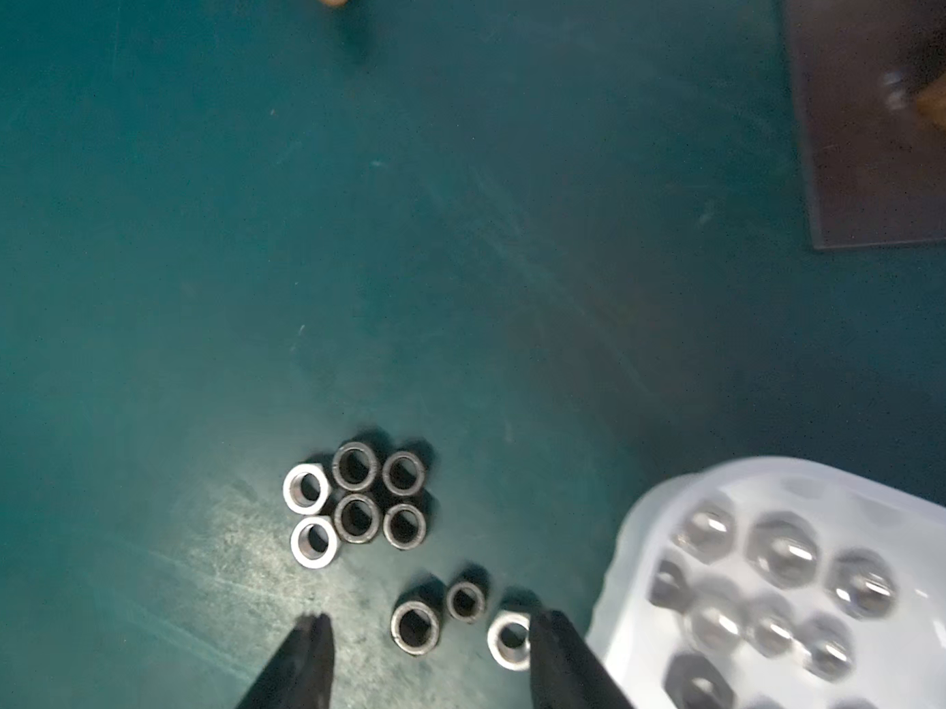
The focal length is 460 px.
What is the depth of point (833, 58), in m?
0.23
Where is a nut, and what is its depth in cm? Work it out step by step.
Pixel: (695, 685)
Edge pixels: (676, 708), (721, 675)
Size in the image = √((721 − 676)² + (708 − 675)²) = 56 px
Actual size ≈ 2.5 cm
Depth = focal length × actual size ÷ size in the image = 460 × 2.5 ÷ 56 = 20.5 cm
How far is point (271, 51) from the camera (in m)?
0.27
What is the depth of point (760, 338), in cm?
22.5
